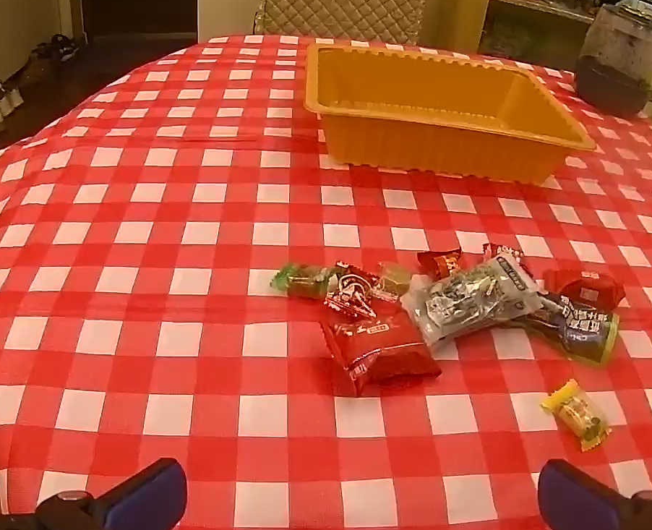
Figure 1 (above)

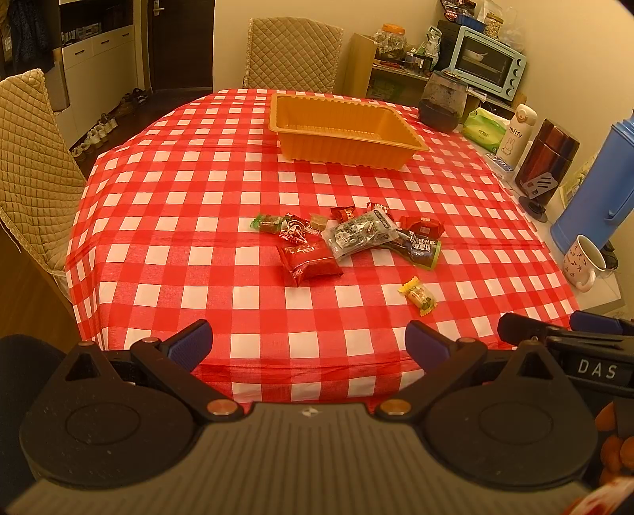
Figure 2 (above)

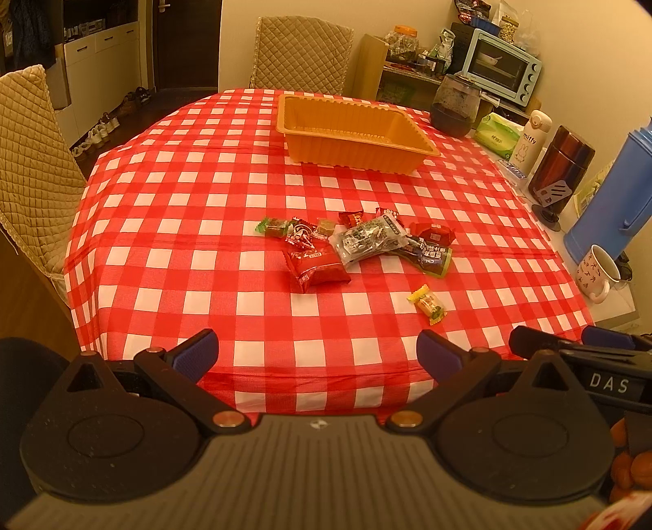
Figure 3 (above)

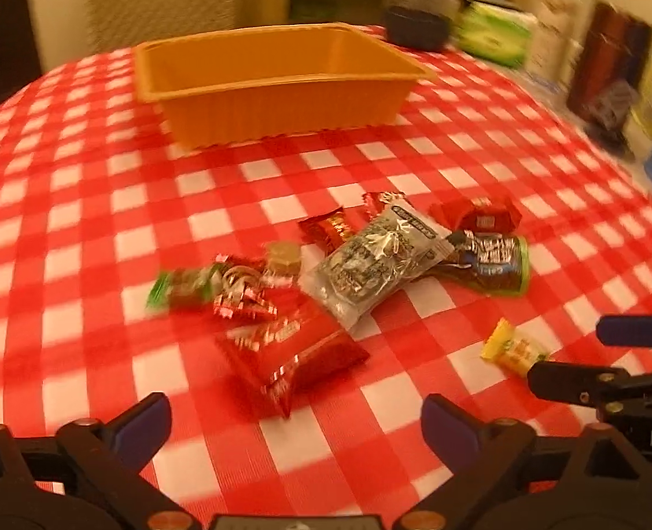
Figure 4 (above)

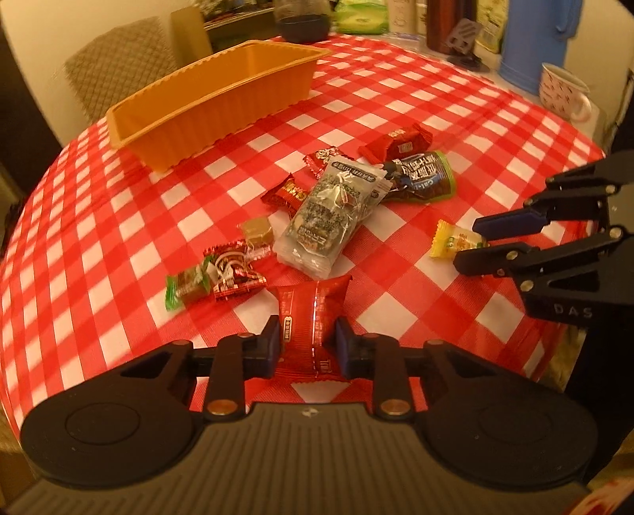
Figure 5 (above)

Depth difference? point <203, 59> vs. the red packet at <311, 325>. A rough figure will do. Looks like 25cm.
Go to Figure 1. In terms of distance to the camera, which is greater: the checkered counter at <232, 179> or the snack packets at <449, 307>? The checkered counter, by depth.
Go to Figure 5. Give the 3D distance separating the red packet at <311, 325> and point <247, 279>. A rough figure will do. It comes to 6cm.
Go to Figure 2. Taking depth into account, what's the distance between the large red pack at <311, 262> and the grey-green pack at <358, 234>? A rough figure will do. About 7cm, straight-line.
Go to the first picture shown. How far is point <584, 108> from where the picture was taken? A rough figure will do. Its depth is about 73cm.
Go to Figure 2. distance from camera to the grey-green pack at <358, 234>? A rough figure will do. Around 35cm.
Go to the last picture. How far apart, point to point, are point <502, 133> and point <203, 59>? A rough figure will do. I get 45cm.
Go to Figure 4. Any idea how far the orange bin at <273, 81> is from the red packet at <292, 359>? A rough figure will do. Looks like 23cm.
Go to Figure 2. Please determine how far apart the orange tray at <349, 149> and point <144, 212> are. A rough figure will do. About 34cm apart.
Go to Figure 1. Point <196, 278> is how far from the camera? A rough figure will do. Depth: 38cm.
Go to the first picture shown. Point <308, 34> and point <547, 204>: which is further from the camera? Point <308, 34> sits farther back.
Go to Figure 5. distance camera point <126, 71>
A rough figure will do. 84cm.
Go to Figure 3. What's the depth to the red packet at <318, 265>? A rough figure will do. Roughly 32cm from the viewpoint.
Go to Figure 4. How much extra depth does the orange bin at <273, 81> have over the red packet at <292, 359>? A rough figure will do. Roughly 13cm farther from the camera.
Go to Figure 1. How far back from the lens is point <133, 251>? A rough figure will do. Approximately 40cm.
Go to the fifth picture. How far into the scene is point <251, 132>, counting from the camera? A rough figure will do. I'd say 33cm.
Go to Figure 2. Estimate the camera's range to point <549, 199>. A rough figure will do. It's roughly 56cm from the lens.
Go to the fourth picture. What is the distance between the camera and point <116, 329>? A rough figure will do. Point <116, 329> sits about 23cm away.
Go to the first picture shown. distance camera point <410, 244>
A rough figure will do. Point <410, 244> sits about 43cm away.
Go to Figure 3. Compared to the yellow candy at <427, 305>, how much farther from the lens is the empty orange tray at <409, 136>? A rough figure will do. The empty orange tray at <409, 136> sits 23cm further back.
